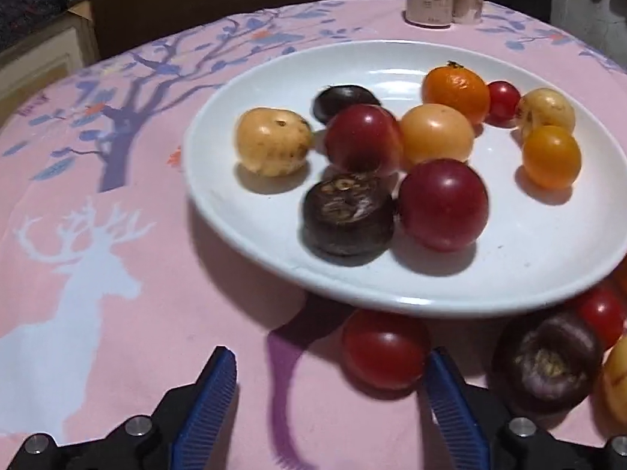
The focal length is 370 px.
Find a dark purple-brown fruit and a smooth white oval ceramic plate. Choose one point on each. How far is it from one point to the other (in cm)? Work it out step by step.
Dark purple-brown fruit: pixel (346, 212), depth ~ 14.3 cm
Smooth white oval ceramic plate: pixel (543, 247), depth ~ 15.4 cm
Gap across the image ~ 9.6 cm
Depth gap = 15.4 - 14.3 = 1.1 cm
Straight-line distance = sqrt(gap across the image**2 + depth gap**2) = sqrt(9.6**2 + 1.1**2) = 9.7 cm
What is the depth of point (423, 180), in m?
0.134
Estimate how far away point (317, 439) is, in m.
0.117
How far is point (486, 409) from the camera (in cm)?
8.1
